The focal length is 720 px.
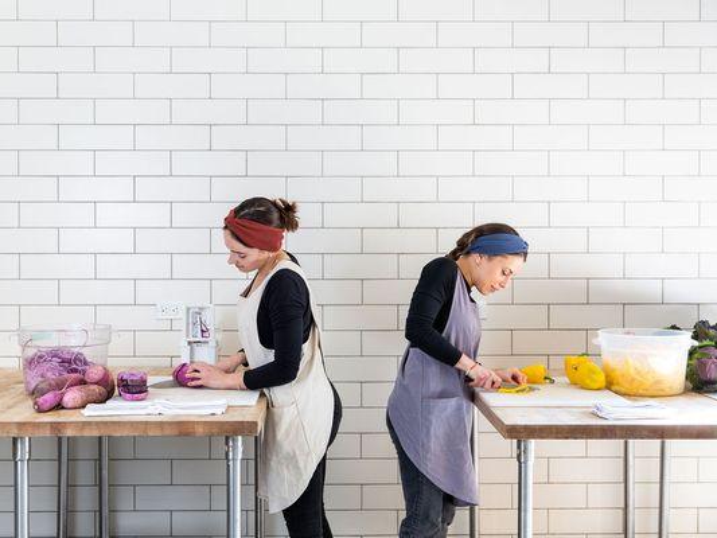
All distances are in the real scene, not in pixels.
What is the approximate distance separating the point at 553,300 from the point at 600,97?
3.32 feet

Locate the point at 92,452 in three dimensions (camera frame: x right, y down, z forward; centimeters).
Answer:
(-129, 89, 346)

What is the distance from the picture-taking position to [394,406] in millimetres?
2859

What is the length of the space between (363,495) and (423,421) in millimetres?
986

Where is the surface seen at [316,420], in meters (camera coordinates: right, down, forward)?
(-0.16, 0.57, 2.71)

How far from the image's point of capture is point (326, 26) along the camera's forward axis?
3.45 metres

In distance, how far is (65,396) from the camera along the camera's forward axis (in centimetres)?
230

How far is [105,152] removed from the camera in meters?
3.43

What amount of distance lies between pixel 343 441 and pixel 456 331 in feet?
3.52

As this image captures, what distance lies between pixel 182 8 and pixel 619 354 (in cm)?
251

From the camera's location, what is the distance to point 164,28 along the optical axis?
342 cm

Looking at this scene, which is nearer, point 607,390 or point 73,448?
point 607,390

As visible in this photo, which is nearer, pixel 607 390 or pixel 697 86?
pixel 607 390

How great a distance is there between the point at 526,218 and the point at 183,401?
1.91 meters

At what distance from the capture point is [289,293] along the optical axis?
2.55 metres

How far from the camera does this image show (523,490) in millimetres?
2268

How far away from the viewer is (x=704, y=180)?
352 centimetres

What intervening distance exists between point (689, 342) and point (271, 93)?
7.01 feet

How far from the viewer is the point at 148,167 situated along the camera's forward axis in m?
3.44

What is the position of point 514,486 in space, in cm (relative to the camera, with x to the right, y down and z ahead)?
(77, 107, 353)

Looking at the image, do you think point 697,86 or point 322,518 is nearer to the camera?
point 322,518
